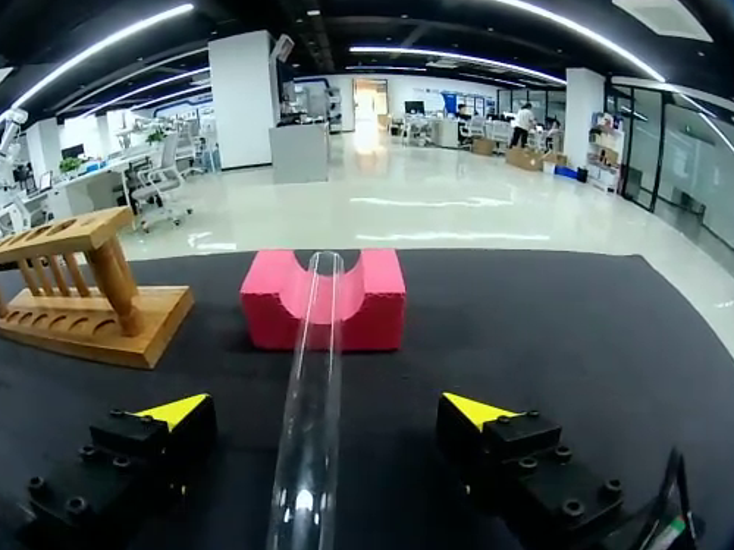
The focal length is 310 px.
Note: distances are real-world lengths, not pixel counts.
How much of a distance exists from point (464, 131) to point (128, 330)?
6480 millimetres

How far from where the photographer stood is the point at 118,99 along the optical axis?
159.04 inches

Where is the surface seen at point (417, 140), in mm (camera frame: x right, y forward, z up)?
(1020, 5563, 2607)

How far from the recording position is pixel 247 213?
9.177 ft

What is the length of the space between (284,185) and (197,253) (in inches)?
73.30

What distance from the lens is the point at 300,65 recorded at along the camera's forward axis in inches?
193.92

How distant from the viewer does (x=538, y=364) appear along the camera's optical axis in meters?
0.150

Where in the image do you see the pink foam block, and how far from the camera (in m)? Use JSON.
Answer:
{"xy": [375, 319], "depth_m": 0.150}

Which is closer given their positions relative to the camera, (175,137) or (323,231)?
(323,231)

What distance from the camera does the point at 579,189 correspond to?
161.29 inches

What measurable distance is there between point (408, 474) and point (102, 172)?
11.868 feet

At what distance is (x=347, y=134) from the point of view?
212.09 inches

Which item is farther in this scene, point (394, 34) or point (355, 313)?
point (394, 34)

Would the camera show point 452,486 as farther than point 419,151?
No

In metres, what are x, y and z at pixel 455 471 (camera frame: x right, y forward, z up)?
(0.037, 0.100, -0.076)

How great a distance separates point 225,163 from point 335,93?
2.538 metres

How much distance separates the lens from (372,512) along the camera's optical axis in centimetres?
8.6

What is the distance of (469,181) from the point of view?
3786 mm
